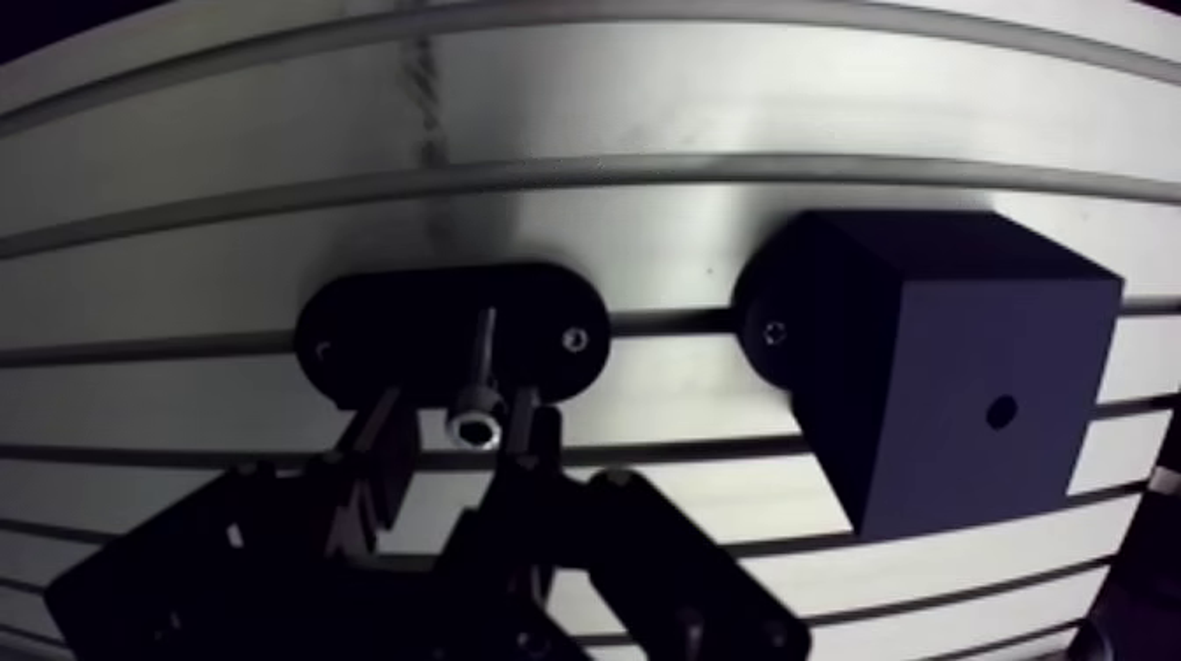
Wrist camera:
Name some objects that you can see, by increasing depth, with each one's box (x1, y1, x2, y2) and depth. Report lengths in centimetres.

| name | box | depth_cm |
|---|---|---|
| black box with hole | [733, 211, 1121, 540] | 14.7 |
| black oval plate | [295, 264, 610, 410] | 20.7 |

